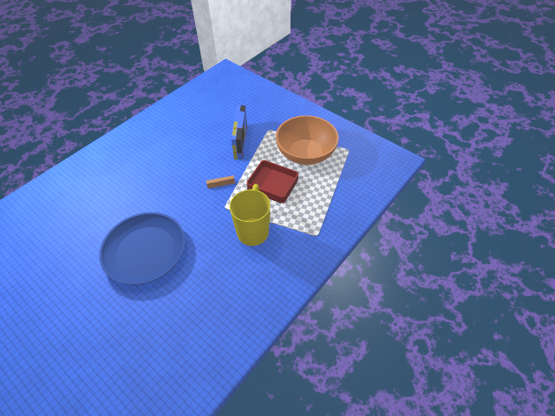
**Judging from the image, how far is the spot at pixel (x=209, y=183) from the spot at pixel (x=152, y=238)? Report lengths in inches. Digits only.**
7

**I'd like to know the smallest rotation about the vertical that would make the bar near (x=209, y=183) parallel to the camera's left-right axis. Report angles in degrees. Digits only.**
14

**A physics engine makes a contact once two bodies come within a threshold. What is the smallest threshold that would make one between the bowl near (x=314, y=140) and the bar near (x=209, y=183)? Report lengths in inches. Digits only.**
5

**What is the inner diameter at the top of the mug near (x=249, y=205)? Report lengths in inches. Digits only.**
3

